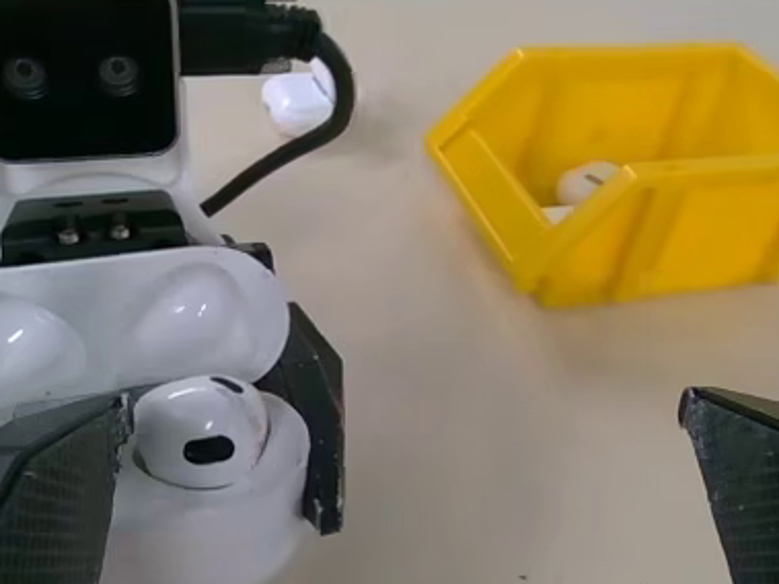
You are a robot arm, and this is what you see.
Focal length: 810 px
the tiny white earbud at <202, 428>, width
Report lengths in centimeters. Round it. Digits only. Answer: 2
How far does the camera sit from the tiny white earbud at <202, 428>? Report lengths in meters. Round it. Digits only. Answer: 0.11
